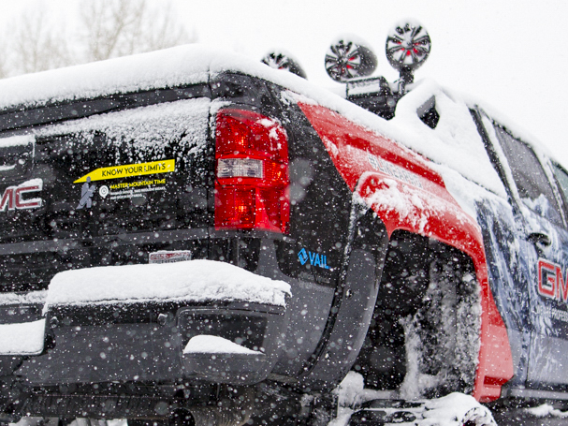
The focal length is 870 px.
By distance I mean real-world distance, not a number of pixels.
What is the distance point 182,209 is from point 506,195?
2262 millimetres

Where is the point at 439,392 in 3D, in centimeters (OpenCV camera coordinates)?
(62, 72, 349)

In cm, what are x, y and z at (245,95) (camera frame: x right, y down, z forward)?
(-12, -36, 271)

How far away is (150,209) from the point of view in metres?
2.69

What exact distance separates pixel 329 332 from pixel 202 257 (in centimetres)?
52

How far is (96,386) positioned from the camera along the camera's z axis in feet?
8.85

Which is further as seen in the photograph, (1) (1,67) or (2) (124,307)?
(1) (1,67)

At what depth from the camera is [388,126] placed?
3.49m

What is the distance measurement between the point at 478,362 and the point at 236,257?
1.38 m

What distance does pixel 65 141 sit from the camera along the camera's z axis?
9.52 ft

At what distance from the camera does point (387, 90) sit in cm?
484

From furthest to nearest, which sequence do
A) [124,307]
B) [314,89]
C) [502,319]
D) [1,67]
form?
[1,67] > [502,319] > [314,89] > [124,307]

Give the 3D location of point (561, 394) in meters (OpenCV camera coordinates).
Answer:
(1.45, 0.96, 4.63)

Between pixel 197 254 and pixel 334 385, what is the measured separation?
0.78 m

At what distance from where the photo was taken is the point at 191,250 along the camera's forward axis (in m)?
2.59

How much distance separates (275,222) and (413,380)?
48.3 inches

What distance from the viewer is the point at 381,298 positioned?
11.8 ft

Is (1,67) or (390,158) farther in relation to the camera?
(1,67)

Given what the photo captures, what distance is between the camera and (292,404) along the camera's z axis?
3.11 m

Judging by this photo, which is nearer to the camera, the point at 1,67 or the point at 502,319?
the point at 502,319

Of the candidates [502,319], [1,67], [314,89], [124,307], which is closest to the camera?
[124,307]

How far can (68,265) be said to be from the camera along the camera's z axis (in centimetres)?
281

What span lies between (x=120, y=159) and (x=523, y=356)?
2.15m
